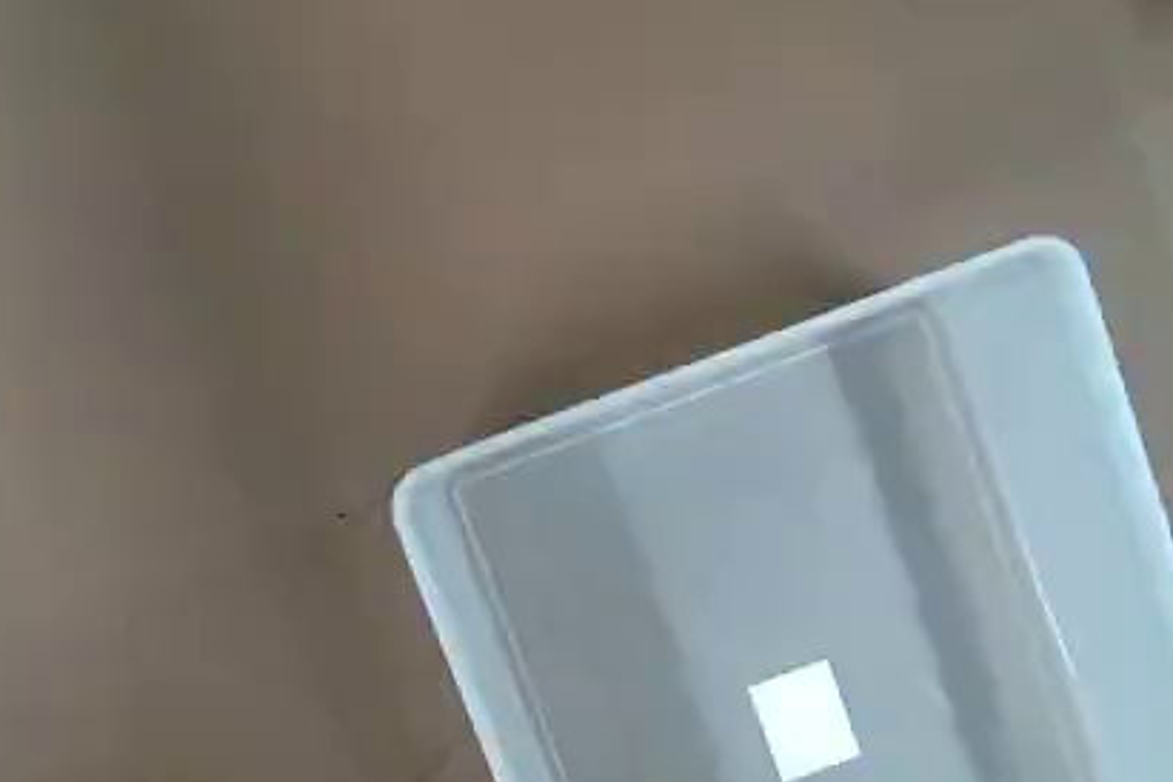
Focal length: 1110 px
Would the small white label seen at (x=806, y=723) go between two walls 70 mm apart? Answer yes or no.

yes

